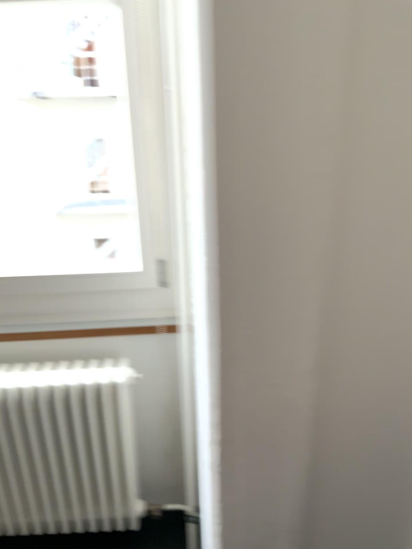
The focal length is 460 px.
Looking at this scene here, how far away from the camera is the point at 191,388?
1.47 m

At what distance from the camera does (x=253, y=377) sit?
3.02 feet

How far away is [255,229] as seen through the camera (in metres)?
0.81

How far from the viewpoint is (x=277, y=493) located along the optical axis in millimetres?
1028

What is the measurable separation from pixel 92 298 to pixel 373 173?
944mm

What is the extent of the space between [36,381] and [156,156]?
2.46ft

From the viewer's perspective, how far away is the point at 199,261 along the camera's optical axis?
1087 mm

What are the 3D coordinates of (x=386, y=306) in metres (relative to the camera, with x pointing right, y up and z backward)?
(0.35, -0.07, -0.90)

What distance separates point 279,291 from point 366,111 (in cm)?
34

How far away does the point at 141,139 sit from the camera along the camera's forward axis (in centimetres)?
128

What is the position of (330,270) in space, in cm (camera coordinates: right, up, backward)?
(23, 0, -86)

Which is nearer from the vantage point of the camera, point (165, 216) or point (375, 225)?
point (375, 225)

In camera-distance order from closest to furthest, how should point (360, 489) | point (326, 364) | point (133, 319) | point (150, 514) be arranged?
point (326, 364)
point (360, 489)
point (133, 319)
point (150, 514)

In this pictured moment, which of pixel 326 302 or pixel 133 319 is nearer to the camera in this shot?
pixel 326 302

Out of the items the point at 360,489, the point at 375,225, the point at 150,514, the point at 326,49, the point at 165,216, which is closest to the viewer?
the point at 326,49

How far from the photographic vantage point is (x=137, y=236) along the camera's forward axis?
1.38 metres

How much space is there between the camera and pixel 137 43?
1223 mm

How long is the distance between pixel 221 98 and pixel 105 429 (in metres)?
1.08

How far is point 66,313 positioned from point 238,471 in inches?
29.4

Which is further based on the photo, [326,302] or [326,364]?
[326,364]

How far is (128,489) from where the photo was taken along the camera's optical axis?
5.05 feet

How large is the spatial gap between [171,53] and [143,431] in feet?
3.97

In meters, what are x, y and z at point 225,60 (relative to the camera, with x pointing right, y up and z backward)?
(0.03, 0.32, -0.72)
